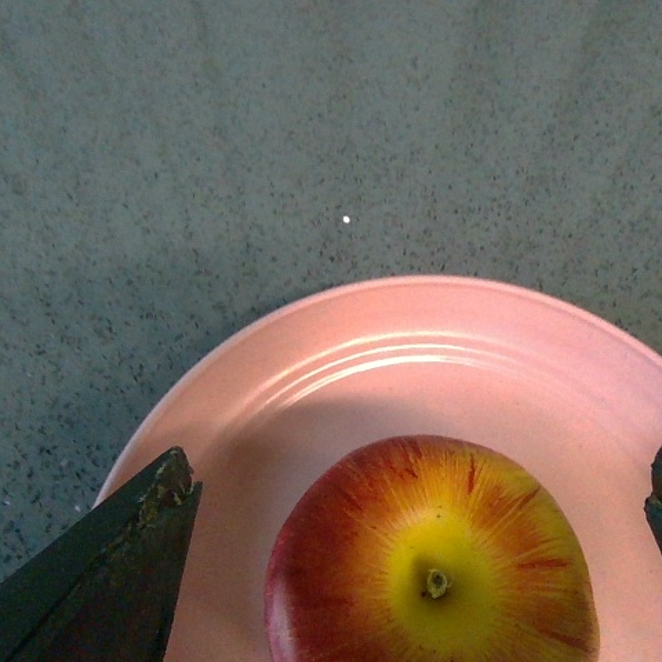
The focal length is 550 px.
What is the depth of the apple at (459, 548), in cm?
11.3
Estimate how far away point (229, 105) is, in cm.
28.4
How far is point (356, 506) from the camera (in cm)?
11.4
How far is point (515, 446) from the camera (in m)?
0.187
